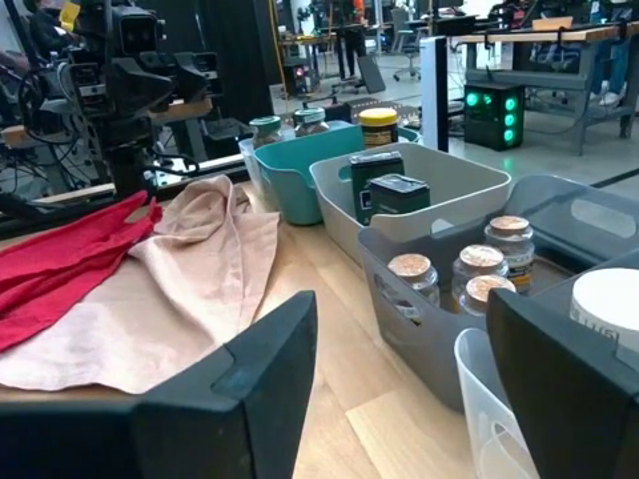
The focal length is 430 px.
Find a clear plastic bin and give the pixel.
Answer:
[481,386]

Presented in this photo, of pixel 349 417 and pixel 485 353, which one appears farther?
pixel 349 417

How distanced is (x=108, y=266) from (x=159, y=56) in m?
0.26

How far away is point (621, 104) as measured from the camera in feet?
10.84

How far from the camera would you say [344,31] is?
4.25 metres

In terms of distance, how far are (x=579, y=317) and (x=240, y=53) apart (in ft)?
7.51

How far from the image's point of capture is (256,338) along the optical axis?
0.266 feet

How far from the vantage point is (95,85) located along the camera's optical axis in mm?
519

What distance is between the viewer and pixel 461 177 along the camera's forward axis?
0.44 meters

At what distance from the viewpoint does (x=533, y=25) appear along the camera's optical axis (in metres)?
2.80

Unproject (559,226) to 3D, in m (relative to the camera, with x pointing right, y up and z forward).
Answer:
(0.209, 0.011, 0.359)

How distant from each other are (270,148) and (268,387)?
0.57 metres

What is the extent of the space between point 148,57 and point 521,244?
0.47 meters

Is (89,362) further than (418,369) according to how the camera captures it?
Yes

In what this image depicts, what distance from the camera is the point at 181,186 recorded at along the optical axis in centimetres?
72.0

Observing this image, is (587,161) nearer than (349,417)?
No

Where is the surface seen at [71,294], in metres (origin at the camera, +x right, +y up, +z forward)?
(-0.243, -0.055, 0.451)

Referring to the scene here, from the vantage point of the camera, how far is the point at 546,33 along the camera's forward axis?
2681 mm
